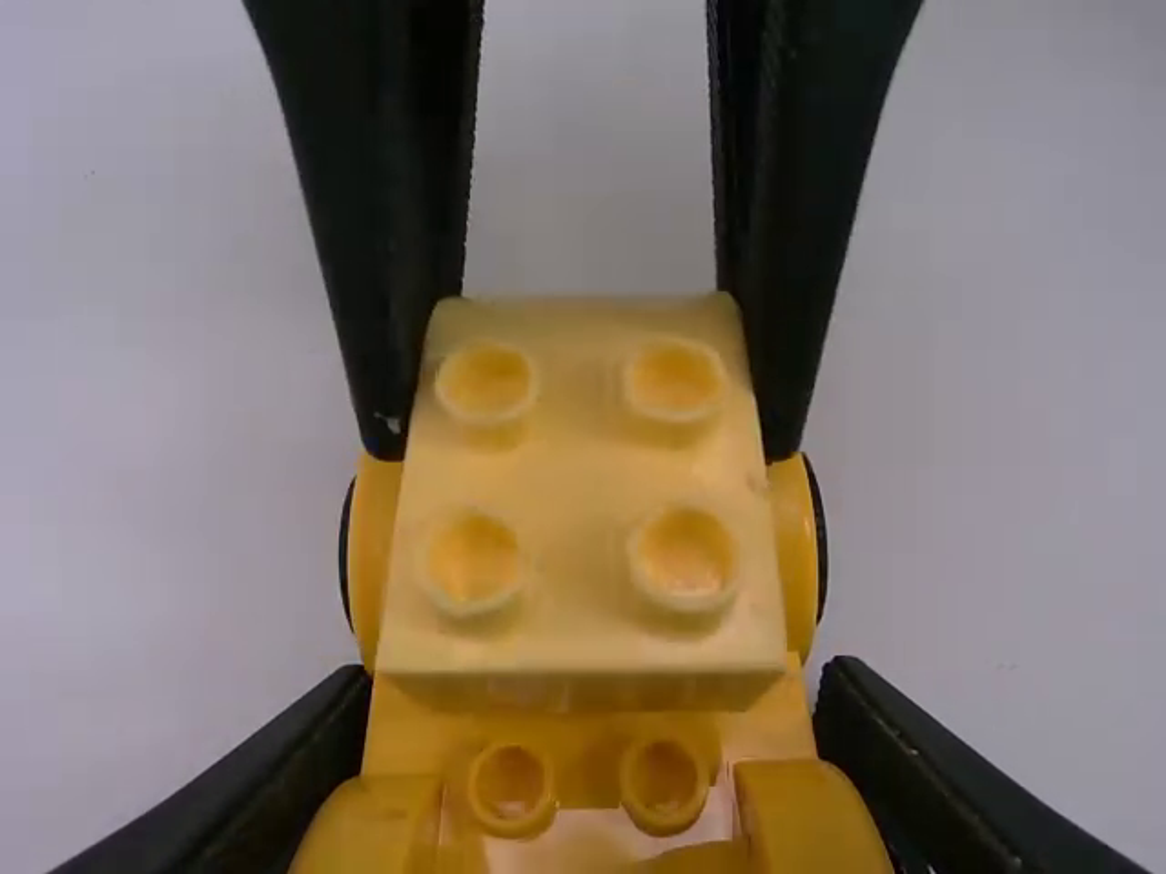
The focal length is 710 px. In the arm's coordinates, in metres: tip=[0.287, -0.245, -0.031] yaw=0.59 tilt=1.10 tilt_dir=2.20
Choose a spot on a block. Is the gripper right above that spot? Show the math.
Block: pixel (578, 501)
Going straight down, the gripper lands at: (602, 701)
Gap right in the image ≈ 0.000 m
Gap up in the image ≈ 0.006 m
Image right, in the arm's axes = (cos(yaw), sin(yaw)) = (cos(0.59), sin(0.59)) = (0.831, 0.556)
Image up, in the arm's axes = (-sin(yaw), cos(yaw)) = (-0.556, 0.831)
Move = gap right × image right + gap up × image up = 0.000 × (0.831, 0.556) + 0.006 × (-0.556, 0.831) = (-0.003, 0.005) m
Target = tip + move = (0.287, -0.245) + (-0.003, 0.005) = (0.284, -0.240) m
Distance to move = √((-0.003)² + 0.005²) = 0.006 m
Lined up (within 0.02 m)? 0.006 < 0.02, so yes
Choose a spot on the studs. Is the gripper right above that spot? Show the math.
Studs: pixel (684, 559)
Going straight down, the gripper lands at: (602, 701)
Gap right in the image ≈ 0.010 m
Gap up in the image ≈ 0.001 m
Image right, in the arm's axes = (cos(yaw), sin(yaw)) = (cos(0.59), sin(0.59)) = (0.831, 0.556)
Image up, in the arm's axes = (-sin(yaw), cos(yaw)) = (-0.556, 0.831)
Move = gap right × image right + gap up × image up = 0.010 × (0.831, 0.556) + 0.001 × (-0.556, 0.831) = (0.008, 0.006) m
Target = tip + move = (0.287, -0.245) + (0.008, 0.006) = (0.295, -0.239) m
Distance to move = √(0.008² + 0.006²) = 0.010 m
Lined up (within 0.02 m)? 0.010 < 0.02, so yes
